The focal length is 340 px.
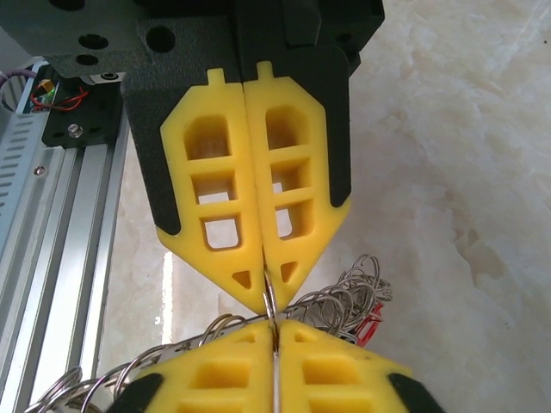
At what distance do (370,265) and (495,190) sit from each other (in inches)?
4.94

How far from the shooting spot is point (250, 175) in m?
0.08

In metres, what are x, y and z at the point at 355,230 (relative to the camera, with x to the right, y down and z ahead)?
(0.063, 0.016, 0.264)

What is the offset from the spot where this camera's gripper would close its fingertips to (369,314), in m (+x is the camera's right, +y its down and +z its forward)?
(0.062, 0.034, 0.130)

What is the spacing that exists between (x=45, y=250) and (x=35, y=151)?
11.6 centimetres

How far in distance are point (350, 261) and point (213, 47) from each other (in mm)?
203

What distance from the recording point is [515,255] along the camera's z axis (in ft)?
0.81

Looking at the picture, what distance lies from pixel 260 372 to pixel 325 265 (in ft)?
0.63

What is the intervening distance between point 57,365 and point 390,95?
359mm

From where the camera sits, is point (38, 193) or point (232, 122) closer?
point (232, 122)

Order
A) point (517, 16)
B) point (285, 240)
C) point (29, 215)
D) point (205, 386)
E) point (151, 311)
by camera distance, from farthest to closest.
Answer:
point (517, 16) > point (29, 215) > point (151, 311) > point (285, 240) > point (205, 386)

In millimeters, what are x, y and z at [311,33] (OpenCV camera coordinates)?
(8, -42, 79)

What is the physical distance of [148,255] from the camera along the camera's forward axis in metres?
0.27

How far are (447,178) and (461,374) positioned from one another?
0.15 meters

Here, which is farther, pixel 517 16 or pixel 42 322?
pixel 517 16

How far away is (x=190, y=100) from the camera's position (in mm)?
78

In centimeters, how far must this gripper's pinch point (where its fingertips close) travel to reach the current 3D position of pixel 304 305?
13.3

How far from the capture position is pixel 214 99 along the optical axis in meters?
0.08

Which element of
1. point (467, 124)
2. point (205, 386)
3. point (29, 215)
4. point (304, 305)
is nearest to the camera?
point (205, 386)

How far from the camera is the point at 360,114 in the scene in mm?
325

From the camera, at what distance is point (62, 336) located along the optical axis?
0.778 ft

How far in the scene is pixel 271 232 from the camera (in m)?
0.09

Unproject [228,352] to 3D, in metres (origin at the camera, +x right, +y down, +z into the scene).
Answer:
(-0.010, 0.030, 0.072)

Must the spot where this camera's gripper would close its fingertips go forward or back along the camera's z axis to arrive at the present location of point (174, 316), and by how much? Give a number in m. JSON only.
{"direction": "forward", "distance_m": 0.146}

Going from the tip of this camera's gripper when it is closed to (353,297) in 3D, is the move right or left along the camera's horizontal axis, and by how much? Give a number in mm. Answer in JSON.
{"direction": "right", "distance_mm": 52}

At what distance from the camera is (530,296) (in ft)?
0.76
